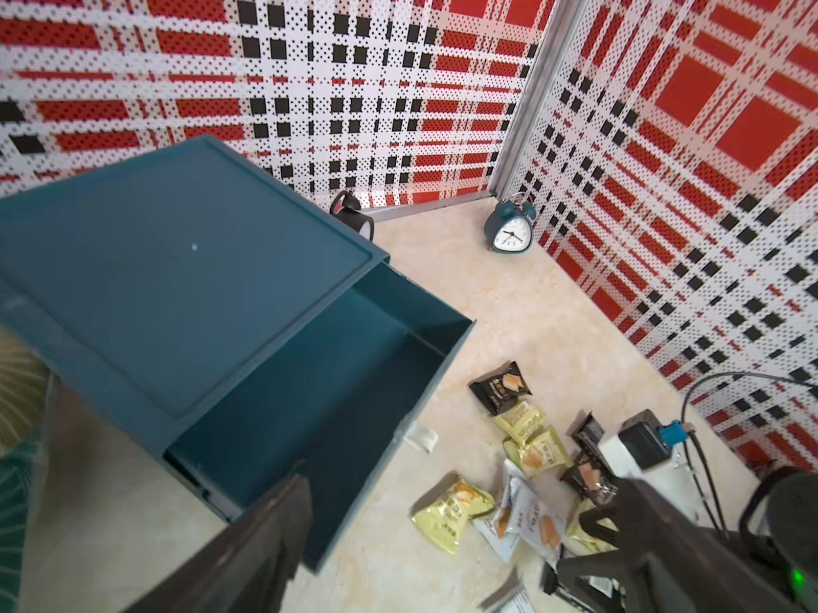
(1) how far is the black packet at [496, 397] away from the gripper tips
(a) 0.256 m
(b) 0.109 m
(c) 0.167 m
(d) 0.392 m
Solution: d
(2) gripper pushed 0.1 m where it points... still short of the small pale yellow packet at [441, 520]?
(a) No
(b) Yes
Solution: b
(3) Does the end effector need a leftward or rightward shift to align with the small pale yellow packet at [441, 520]?
(a) right
(b) left
Solution: b
(4) Does pointing the jaws straight at the small pale yellow packet at [441, 520] require an upward or a downward shift in the gripper camera image?
(a) up
(b) down
Solution: b
